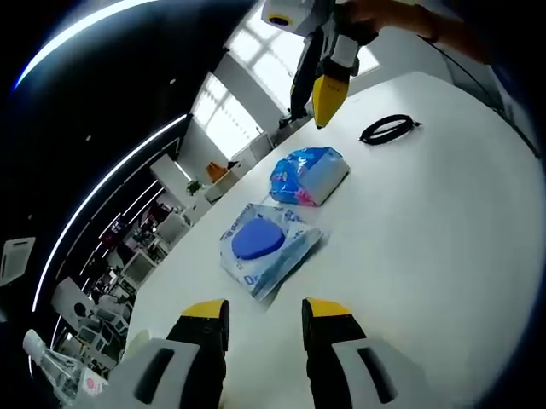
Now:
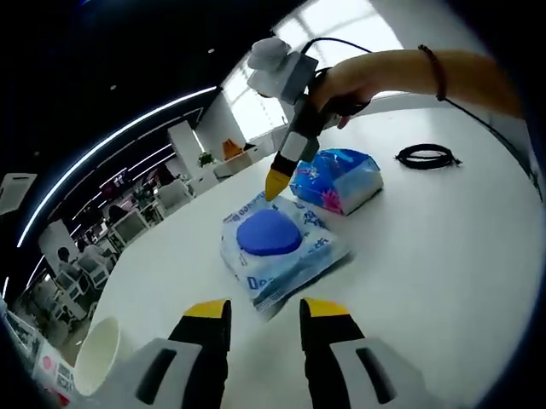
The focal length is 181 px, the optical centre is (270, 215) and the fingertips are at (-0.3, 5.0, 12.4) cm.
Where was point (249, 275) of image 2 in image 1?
[245, 275]
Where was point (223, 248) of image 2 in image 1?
[222, 261]
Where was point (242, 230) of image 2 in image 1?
[236, 242]
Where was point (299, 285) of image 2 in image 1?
[286, 272]
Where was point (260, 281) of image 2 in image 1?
[255, 277]
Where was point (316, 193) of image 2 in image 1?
[290, 194]
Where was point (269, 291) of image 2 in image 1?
[263, 283]
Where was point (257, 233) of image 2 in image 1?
[248, 240]
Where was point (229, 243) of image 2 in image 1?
[227, 256]
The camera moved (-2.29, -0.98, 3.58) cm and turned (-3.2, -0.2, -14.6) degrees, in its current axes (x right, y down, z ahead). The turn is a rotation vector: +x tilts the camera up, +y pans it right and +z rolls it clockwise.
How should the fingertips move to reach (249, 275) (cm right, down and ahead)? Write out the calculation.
Match in image 1: (245, 275)
Lens distortion: small
With the camera's turn undone = (245, 275) rotated by (3.2, 0.2, 14.6) degrees = (233, 256)
Disparity in y = 256 − 275 = -19 px
Pixels from centre = 256 − 215 = 41 px
Depth = (focal length × move down − pixels from centre × move ahead) / disparity = (181 × (-0.98) − 41 × 3.58) / (-19) = (-177.38 − 146.78) / (-19) = -324.16 / (-19) = 17.1 cm
Right of the camera ≈ -2.1 cm
Down from the camera ≈ 5.9 cm
From the fingertips = (right, down, depth) − fingertips = (-2.1, 5.9, 17.1) − (-0.3, 5.0, 12.4) = (-1.8, 0.9, 4.7) cm
Would closing now pinch that exact spot? no
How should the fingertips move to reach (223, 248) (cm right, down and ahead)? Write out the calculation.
Match in image 1: (222, 261)
Lens distortion: too large to triangulate
Depth ≈ 25.8 cm
Right of the camera ≈ -7.0 cm
Down from the camera ≈ 4.8 cm
From the fingertips = (right, down, depth) − fingertips = (-7.0, 4.8, 25.8) − (-0.3, 5.0, 12.4) = (-6.7, -0.2, 13.4) cm
Would closing now pinch that exact spot? no
